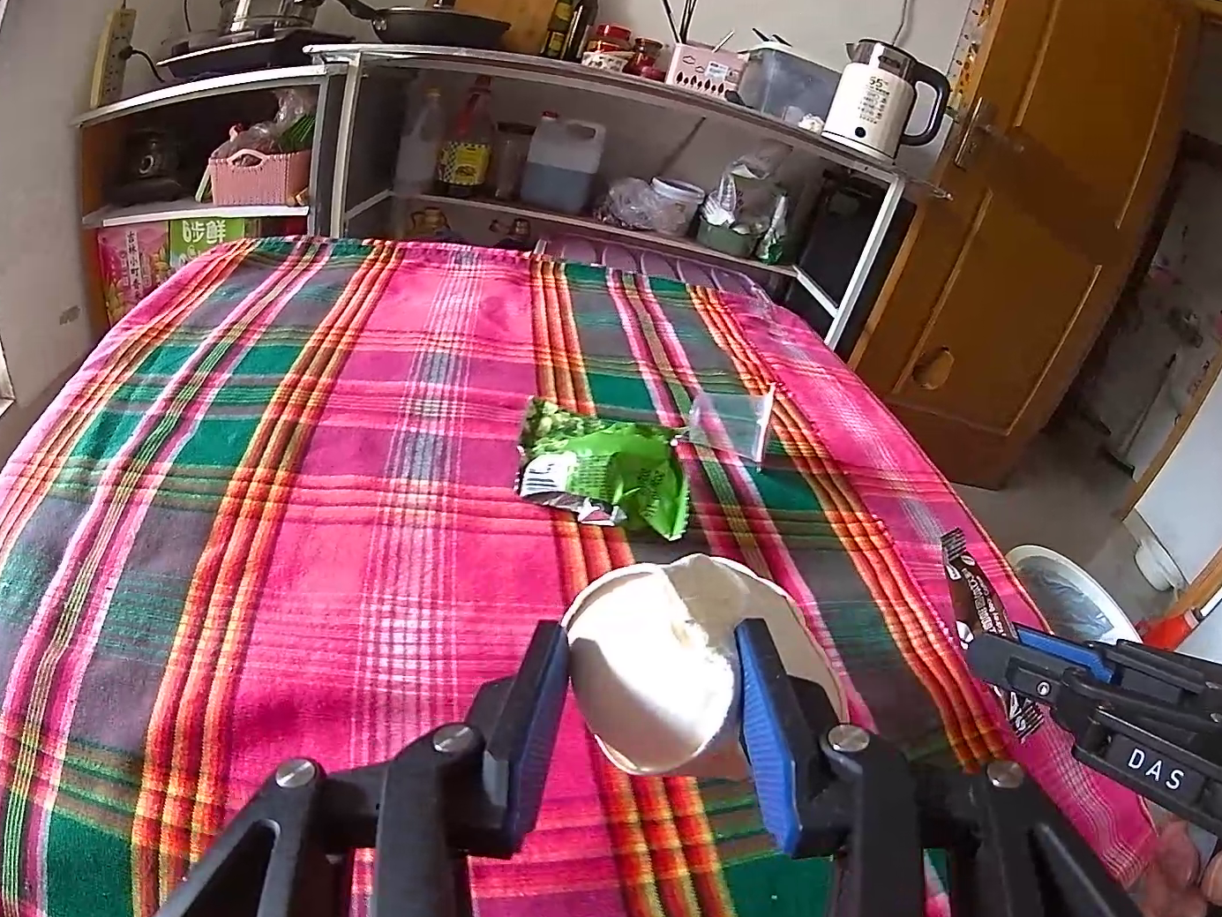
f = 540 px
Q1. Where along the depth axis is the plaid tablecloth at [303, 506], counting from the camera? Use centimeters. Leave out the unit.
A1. 18

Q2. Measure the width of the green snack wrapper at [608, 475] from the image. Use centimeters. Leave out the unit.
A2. 4

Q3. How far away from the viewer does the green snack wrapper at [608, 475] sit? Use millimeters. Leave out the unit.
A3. 215

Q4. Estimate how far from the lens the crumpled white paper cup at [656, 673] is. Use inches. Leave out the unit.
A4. 4

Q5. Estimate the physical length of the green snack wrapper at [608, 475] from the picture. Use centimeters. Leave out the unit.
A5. 7

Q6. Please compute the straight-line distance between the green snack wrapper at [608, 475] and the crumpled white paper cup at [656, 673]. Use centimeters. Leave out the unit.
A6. 12

